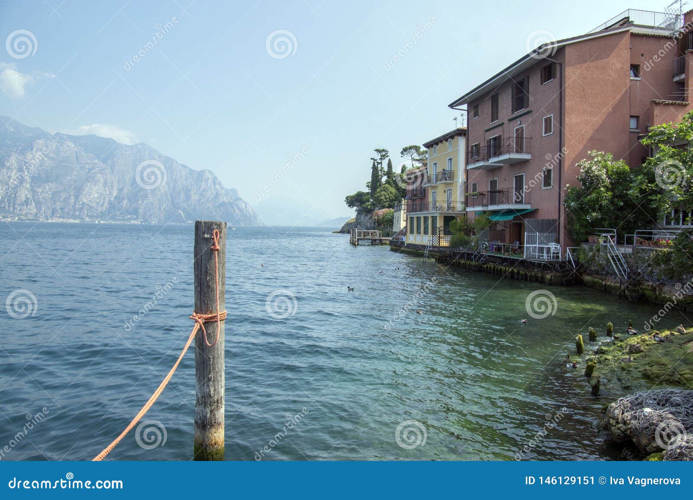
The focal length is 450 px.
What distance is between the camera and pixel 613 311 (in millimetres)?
19922

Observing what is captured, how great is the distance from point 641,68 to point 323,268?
29.0m

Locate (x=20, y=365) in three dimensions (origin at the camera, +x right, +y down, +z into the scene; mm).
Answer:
(-9240, 3280, 12711)

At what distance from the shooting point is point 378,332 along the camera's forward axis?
17172 millimetres

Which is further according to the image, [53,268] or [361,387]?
[53,268]

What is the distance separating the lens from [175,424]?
29.3 feet

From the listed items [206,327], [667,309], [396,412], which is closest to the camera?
[206,327]

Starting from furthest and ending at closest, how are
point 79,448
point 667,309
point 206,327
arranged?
point 667,309 > point 79,448 > point 206,327

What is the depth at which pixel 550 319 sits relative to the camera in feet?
60.4

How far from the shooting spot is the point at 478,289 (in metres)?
27.2

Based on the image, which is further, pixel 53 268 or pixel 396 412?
pixel 53 268

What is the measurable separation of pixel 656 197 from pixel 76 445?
17.9 metres

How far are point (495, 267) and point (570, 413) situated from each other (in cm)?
2555

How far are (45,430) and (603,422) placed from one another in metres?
10.8

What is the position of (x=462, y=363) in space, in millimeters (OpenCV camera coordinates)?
(3367, 3292, 13047)

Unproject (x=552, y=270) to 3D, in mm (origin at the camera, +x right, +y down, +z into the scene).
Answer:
(13016, 1270, 28312)

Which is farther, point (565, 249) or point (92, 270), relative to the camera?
point (92, 270)

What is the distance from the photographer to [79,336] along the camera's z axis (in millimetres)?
16109

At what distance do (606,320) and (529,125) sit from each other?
19389 millimetres

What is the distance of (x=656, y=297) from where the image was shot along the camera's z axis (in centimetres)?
2153

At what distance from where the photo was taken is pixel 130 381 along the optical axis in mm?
11562

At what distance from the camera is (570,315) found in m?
19.2

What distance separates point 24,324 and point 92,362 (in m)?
6.94
